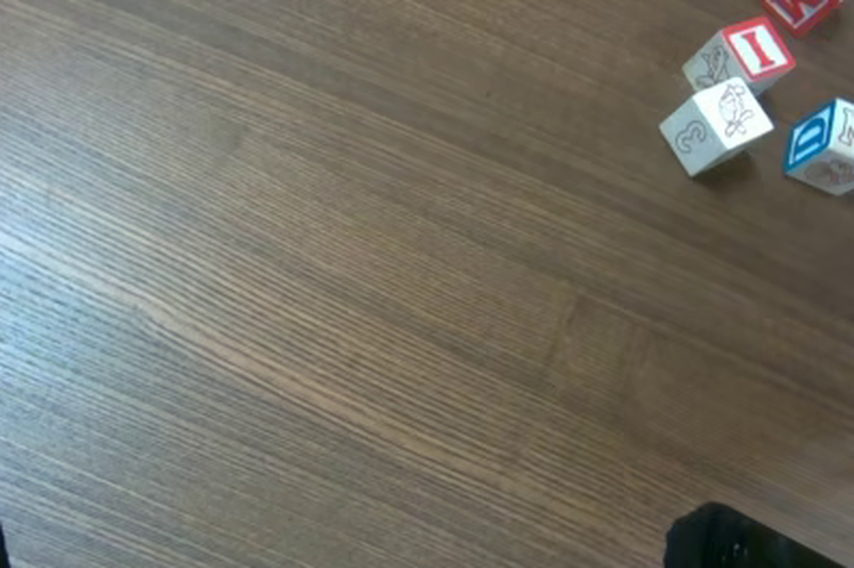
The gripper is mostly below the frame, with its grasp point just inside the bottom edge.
The distance between the camera and the pale cube near (719, 121) comes out to 12.3 inches.
In the gripper frame, the vertical correction needed to align with the pale cube near (719, 121) is 0.2 inches up.
The lateral move that lines the hand up with the pale cube near (719, 121) is 6.5 inches right.
